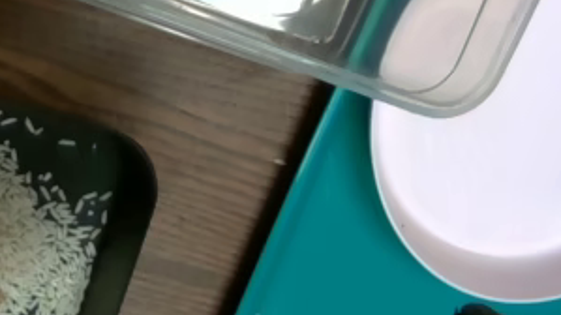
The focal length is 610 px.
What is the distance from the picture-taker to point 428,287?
12.85 inches

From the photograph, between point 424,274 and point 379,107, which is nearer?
point 379,107

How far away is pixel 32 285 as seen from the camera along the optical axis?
260 mm

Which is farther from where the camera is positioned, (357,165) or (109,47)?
(357,165)

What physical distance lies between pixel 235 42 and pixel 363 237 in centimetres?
16.7

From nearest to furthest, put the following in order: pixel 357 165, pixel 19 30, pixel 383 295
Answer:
pixel 19 30, pixel 357 165, pixel 383 295

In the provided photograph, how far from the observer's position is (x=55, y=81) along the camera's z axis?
0.245 metres

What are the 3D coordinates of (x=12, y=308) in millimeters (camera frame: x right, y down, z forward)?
(-118, 66, 260)

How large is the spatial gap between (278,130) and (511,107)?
118 millimetres

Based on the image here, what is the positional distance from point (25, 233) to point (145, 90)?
0.080 meters

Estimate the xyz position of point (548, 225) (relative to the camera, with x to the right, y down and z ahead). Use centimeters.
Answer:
(13.7, 3.5, 33.7)

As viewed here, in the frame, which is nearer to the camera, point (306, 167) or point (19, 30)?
point (19, 30)

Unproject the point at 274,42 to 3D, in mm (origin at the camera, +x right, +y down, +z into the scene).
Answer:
(-3, -51, 266)

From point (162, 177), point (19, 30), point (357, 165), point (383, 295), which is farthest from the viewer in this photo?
point (383, 295)

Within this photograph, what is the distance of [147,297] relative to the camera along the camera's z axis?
283mm

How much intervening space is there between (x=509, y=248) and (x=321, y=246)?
102mm

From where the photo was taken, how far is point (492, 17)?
7.35 inches

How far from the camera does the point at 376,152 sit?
0.934 feet

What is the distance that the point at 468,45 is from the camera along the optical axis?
192mm

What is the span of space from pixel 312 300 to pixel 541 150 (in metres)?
0.138

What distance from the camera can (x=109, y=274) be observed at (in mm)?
265

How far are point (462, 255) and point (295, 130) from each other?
0.363 feet

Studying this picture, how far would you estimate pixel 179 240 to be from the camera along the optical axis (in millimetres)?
281
